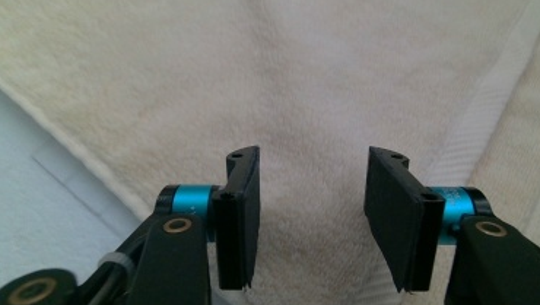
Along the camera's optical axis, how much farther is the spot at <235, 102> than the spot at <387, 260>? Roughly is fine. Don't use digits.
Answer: Three inches
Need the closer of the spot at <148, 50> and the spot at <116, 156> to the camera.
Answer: The spot at <116, 156>
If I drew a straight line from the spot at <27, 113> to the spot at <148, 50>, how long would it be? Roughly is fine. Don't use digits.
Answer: Three inches
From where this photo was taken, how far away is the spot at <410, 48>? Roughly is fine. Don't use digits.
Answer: Seven inches
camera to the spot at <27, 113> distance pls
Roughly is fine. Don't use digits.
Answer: Six inches
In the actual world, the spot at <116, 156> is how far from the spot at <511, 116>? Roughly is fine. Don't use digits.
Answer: Eight inches
